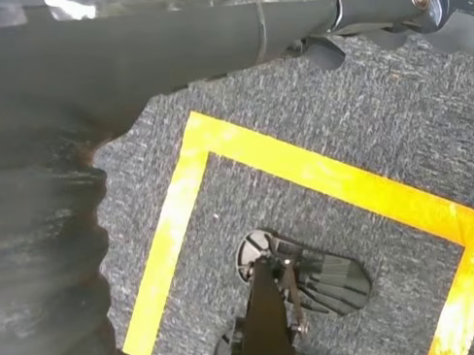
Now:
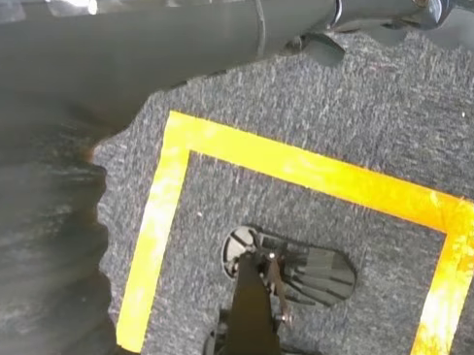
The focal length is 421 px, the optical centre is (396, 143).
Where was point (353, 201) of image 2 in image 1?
[370, 209]
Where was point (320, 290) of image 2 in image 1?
[333, 298]
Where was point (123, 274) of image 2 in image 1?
[138, 273]
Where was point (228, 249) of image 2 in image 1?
[243, 253]
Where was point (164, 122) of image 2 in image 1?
[184, 122]
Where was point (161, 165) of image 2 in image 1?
[180, 165]
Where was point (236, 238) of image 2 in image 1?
[251, 241]
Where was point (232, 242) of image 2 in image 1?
[247, 245]
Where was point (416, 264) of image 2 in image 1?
[432, 276]
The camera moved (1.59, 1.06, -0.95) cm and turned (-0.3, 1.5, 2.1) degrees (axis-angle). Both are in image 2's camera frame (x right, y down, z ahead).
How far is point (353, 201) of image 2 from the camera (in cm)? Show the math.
Match in image 1: (370, 209)
Lens distortion: small
Without the rotation = (370, 209) rotated by (0.3, -1.5, -2.1) degrees = (361, 208)
Parallax in x = 361 − 353 = 8 px, too small to triangulate
Estimated depth ≈ 68.9 cm
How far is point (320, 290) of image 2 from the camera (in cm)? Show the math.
Match in image 1: (333, 298)
Lens distortion: small
Without the rotation = (333, 298) rotated by (0.3, -1.5, -2.1) degrees = (328, 299)
Parallax in y = 299 − 290 = 9 px, too small to triangulate
Estimated depth ≈ 68.5 cm
